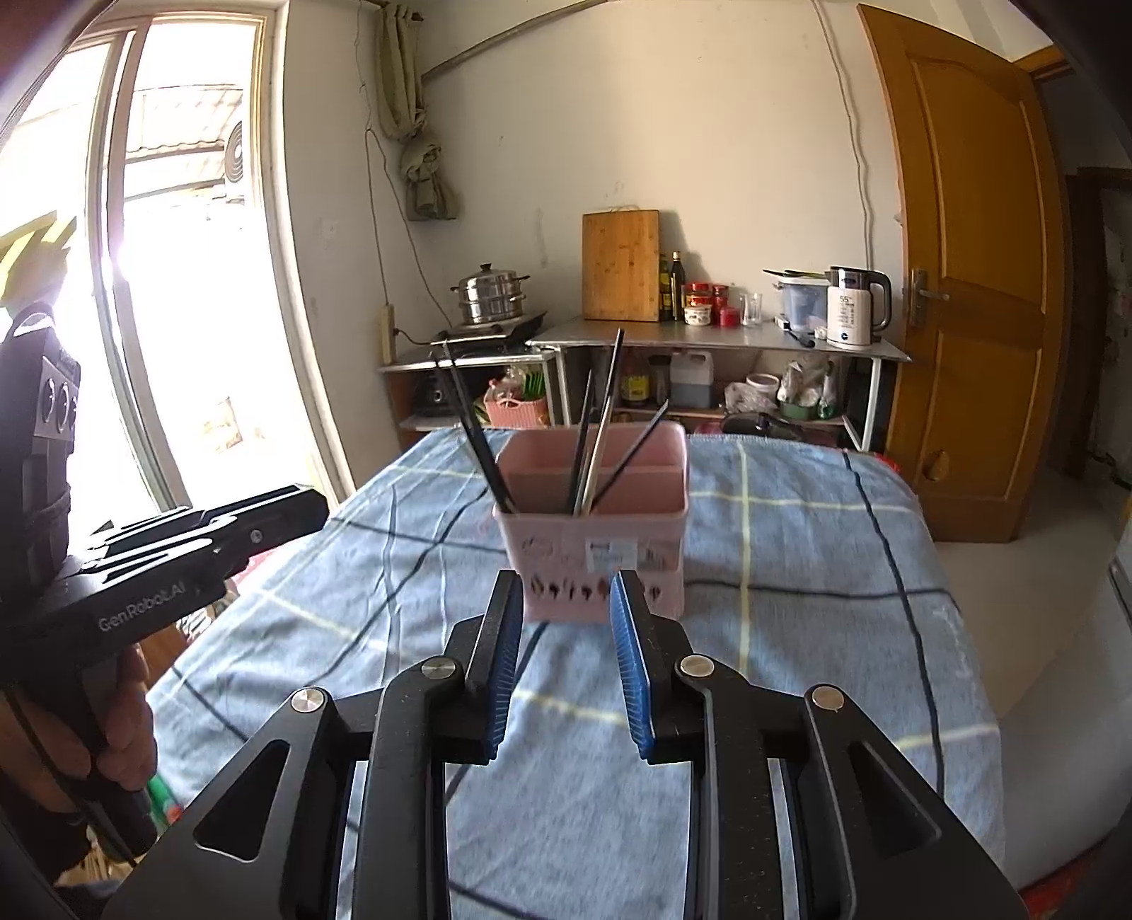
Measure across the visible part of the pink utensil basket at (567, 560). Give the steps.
Real span ≈ 13.9 cm
Opposite edges: (501, 529), (686, 518)
Span in the image = √((686 − 501)² + (529 − 518)²) = 185 px
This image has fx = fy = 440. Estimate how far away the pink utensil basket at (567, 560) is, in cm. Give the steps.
Distance from the camera = focal length × real span ÷ span in the image = 440 × 13.9 ÷ 185 = 33.1 cm
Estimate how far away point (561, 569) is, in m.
0.343
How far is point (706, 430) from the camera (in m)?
1.544
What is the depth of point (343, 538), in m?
0.511
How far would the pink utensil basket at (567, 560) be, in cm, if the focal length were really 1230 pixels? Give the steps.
Distance from the camera = focal length × real span ÷ span in the image = 1230 × 13.9 ÷ 185 = 92.4 cm
